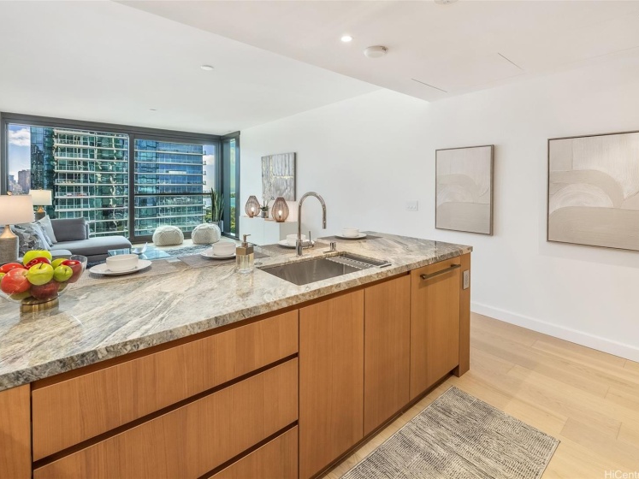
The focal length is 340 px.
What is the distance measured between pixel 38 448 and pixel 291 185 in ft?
17.1

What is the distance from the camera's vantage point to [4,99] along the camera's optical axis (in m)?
4.93

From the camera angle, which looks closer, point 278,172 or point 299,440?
point 299,440

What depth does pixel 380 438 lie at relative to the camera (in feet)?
6.02

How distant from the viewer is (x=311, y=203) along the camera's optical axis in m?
5.56

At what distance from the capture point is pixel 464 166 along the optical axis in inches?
140

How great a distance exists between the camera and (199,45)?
9.93 ft

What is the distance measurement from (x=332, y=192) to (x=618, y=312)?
3.47 m

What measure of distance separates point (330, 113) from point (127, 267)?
4142 millimetres

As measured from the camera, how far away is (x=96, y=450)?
3.03 feet

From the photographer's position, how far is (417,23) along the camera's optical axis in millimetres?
2057

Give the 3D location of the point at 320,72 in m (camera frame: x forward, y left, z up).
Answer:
(3.67, -0.01, 1.78)

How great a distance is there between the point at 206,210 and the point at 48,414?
7749 millimetres

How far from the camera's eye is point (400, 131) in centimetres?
414

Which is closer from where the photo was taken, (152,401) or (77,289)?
(152,401)

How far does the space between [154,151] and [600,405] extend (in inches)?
318

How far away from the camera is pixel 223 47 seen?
3.07 meters

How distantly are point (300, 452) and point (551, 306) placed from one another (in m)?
2.78

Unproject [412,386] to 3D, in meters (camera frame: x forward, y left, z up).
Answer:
(2.00, -0.54, -0.85)

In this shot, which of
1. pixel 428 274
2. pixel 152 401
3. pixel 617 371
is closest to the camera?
pixel 152 401

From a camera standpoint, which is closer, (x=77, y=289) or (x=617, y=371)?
(x=77, y=289)

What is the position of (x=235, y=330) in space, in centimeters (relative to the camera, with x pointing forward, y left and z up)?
(117, 29, -31)

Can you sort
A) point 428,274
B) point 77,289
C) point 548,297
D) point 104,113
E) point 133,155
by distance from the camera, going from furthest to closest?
point 133,155
point 104,113
point 548,297
point 428,274
point 77,289
